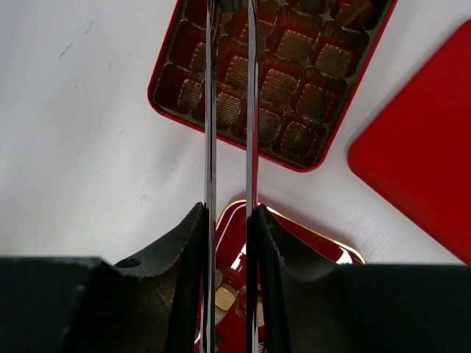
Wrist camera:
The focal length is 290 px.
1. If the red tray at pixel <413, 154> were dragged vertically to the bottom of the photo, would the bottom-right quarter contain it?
yes
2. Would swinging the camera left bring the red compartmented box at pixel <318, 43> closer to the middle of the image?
no
